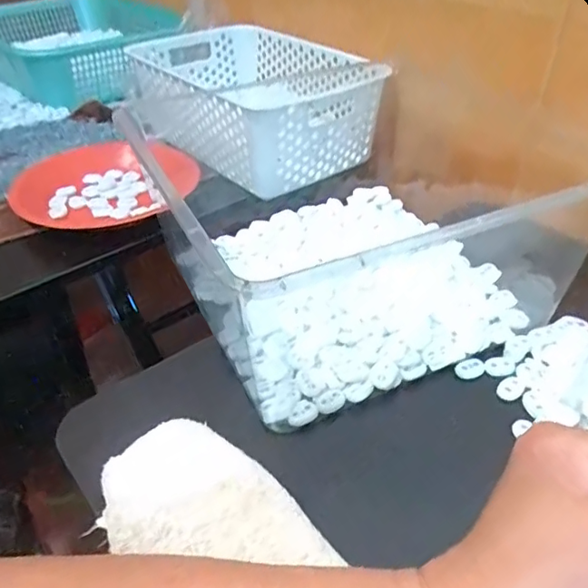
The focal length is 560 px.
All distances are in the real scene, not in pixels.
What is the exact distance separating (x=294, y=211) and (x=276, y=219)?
2.5 centimetres

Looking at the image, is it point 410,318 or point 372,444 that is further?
point 410,318

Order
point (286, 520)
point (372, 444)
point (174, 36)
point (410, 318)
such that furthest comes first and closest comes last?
point (174, 36), point (410, 318), point (372, 444), point (286, 520)

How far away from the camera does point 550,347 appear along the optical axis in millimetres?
425

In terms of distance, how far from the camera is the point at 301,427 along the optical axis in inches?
14.75

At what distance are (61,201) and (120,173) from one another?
83 millimetres

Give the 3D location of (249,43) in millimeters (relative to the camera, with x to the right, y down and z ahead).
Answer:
(-70, -389, 860)

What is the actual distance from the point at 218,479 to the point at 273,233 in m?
0.292

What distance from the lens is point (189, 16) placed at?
0.818 meters

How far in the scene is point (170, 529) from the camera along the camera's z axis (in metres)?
0.291

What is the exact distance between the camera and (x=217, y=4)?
0.835 meters

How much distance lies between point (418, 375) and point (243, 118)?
331 mm

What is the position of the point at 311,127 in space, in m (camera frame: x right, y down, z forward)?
(0.019, -0.181, 0.603)

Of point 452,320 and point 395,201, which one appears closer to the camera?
point 452,320

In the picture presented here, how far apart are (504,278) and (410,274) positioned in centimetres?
8.4

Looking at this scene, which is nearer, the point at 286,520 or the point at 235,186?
the point at 286,520

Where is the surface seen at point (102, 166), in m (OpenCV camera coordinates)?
(-0.228, -0.151, 0.659)

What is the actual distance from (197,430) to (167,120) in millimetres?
546

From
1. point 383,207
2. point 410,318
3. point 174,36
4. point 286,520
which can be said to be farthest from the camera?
point 174,36

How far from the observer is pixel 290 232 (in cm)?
55.4

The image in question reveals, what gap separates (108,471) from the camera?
0.315m

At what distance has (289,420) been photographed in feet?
1.219

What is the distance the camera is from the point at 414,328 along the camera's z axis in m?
0.430
